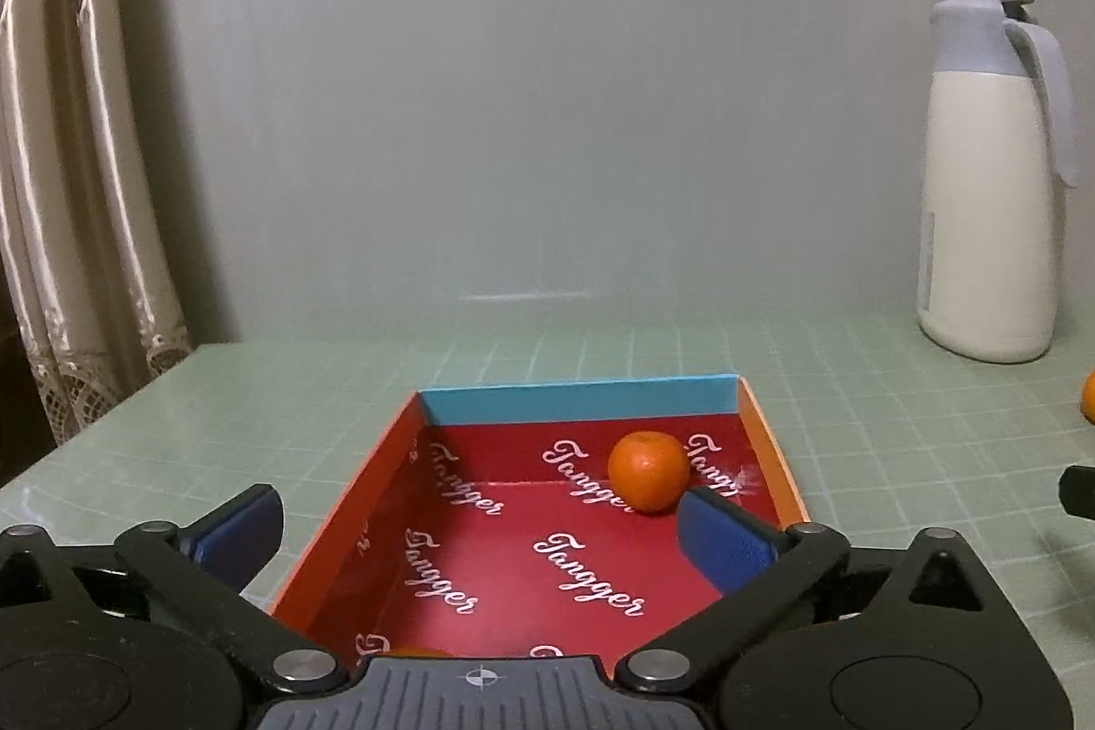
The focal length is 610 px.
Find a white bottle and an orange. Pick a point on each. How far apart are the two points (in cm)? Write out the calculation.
White bottle: at (987, 200), depth ≈ 29.5 cm
Orange: at (646, 463), depth ≈ 26.2 cm
Difference across the image ≈ 31.1 cm
Depth difference = 29.5 − 26.2 = 3.3 cm
Distance = √(difference across the image² + depth difference²) = √(31.1² + 3.3²) = 31.3 cm
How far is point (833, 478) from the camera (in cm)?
27.0
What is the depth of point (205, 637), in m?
0.06
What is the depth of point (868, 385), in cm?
34.6
